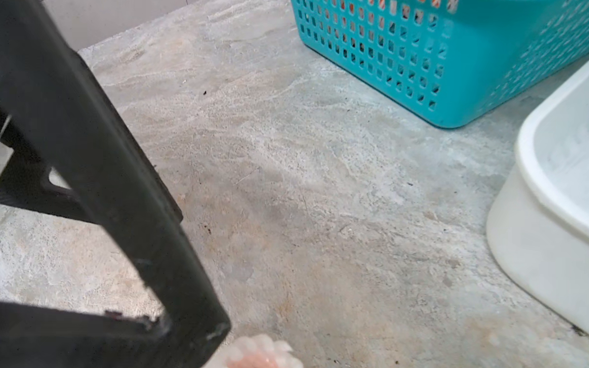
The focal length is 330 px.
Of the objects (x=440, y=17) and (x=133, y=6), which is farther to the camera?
(x=133, y=6)

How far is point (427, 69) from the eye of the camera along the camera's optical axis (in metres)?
0.265

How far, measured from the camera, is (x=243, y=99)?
13.12 inches

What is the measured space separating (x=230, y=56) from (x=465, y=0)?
0.790 ft

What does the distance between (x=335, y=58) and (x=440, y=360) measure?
0.260 m

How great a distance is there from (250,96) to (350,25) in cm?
10.0

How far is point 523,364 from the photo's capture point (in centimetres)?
17.8

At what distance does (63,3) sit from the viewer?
446mm

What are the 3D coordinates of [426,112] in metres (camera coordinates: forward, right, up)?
(0.288, 0.096, 0.047)

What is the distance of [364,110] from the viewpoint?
1.027 ft

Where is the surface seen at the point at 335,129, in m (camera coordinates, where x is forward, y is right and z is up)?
(0.299, 0.030, 0.040)

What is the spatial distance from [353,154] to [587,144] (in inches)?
5.84

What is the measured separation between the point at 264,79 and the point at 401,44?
135 millimetres

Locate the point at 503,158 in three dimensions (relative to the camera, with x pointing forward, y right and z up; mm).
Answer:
(270, 141, 13)

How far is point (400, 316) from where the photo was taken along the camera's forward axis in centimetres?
19.2

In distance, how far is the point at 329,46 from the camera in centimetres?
34.7

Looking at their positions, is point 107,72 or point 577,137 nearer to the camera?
point 577,137

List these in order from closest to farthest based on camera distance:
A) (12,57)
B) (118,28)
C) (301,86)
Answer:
(12,57)
(301,86)
(118,28)

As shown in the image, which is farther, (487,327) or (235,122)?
(235,122)

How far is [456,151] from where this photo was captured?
276 mm

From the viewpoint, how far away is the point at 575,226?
0.504ft

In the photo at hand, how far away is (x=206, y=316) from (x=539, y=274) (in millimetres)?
181

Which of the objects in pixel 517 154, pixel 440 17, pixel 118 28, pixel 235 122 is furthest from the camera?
pixel 118 28
